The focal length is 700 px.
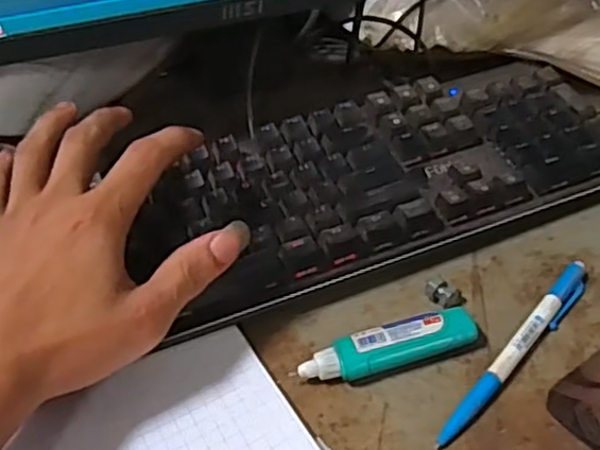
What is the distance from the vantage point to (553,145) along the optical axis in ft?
1.41

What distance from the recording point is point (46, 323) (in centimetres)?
30.0

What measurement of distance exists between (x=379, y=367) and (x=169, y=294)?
0.354 ft

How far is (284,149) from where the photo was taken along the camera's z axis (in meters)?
0.44

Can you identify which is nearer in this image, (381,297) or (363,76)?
(381,297)

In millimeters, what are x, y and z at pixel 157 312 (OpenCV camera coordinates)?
(-65, 40, 322)

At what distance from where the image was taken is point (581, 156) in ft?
1.40

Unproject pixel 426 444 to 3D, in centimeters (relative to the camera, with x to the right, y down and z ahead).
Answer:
(5.8, 10.0, 31.9)

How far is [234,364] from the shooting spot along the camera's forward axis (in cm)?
36.3

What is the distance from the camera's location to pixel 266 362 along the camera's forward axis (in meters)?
0.36

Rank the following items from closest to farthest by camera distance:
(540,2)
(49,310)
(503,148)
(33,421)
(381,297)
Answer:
(49,310)
(33,421)
(381,297)
(503,148)
(540,2)

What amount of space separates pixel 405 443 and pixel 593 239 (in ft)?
0.58

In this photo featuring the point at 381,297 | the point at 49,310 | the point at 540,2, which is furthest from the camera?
the point at 540,2

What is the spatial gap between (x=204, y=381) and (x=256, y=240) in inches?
3.26

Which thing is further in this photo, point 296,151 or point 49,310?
point 296,151

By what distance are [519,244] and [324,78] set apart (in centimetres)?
21.8

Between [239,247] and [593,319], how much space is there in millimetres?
188

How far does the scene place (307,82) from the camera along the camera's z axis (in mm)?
546

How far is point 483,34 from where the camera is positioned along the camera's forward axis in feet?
1.74

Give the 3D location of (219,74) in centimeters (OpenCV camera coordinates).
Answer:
(-6.1, -11.3, 52.6)

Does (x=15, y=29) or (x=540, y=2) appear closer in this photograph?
(x=15, y=29)

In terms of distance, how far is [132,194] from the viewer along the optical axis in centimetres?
33.4

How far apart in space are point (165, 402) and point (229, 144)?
0.17m
